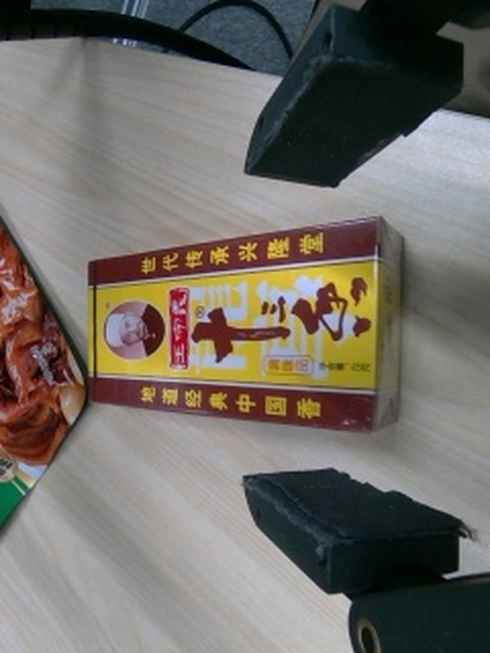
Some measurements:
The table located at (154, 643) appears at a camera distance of 19 cm.
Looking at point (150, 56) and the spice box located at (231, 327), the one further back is point (150, 56).
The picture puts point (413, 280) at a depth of 14 cm.
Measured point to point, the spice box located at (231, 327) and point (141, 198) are 9 cm apart.
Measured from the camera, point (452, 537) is 7 cm away.
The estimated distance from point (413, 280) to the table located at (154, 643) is 19 cm.
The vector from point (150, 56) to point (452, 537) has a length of 22 cm.
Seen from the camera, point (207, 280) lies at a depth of 15 cm.
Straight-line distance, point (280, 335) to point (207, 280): 3 cm.
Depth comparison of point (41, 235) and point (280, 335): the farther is point (41, 235).
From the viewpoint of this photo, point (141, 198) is 20 cm away.
